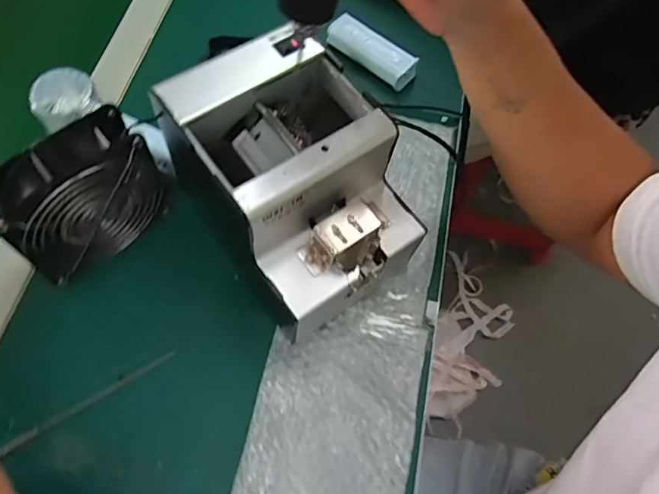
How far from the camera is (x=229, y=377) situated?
0.425 m

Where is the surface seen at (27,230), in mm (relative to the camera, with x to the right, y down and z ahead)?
(-208, -12, 345)

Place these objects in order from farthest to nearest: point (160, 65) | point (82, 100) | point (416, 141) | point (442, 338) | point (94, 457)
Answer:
point (442, 338) → point (160, 65) → point (416, 141) → point (82, 100) → point (94, 457)

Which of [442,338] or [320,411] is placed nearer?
[320,411]

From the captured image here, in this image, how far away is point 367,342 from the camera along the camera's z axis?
428mm

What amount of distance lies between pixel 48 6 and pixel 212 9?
77.9 cm

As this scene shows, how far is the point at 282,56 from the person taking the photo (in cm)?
36.0

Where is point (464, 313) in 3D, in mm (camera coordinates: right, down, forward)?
(314, 155, 1200)

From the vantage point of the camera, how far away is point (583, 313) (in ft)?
3.870

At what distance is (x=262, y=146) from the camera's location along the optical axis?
14.22 inches

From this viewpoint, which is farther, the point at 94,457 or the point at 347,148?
the point at 94,457

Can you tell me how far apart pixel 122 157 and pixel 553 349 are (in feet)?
3.556

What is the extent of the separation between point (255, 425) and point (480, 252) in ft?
3.120

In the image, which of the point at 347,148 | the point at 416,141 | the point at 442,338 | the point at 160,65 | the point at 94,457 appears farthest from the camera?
the point at 442,338

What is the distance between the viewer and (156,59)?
2.300 ft

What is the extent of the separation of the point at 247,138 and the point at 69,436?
10.27 inches

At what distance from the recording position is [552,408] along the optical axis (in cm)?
112.2

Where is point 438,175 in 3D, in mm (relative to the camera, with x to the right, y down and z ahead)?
(107, -71, 502)

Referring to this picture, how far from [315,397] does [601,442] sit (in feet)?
0.645

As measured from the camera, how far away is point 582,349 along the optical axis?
116.2cm

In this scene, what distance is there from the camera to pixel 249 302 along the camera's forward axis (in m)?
0.447

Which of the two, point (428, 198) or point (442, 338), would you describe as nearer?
point (428, 198)

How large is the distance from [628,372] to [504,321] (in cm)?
27.0
